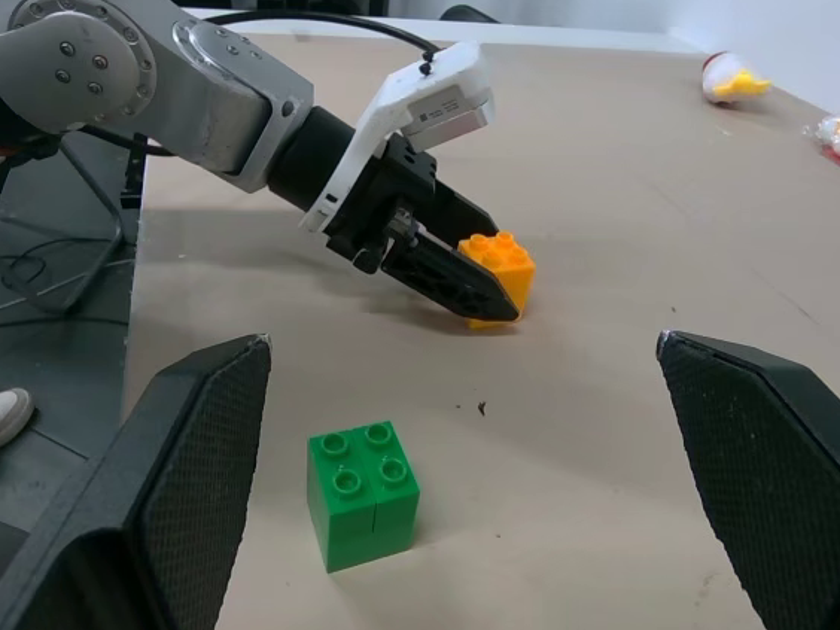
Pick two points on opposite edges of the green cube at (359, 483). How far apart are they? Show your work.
True size ≈ 4.5 cm
Edge pixels: (345, 430), (380, 558)
Apparent size = √((380 − 345)² + (558 − 430)²) = 133 px
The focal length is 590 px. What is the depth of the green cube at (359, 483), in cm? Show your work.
Distance = focal length × true size / apparent size = 590 × 4.5 / 133 = 20.0 cm
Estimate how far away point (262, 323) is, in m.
0.294
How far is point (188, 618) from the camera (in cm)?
6.5
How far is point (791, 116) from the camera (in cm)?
67.3
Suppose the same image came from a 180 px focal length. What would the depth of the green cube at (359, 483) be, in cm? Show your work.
Distance = focal length × true size / apparent size = 180 × 4.5 / 133 = 6.1 cm
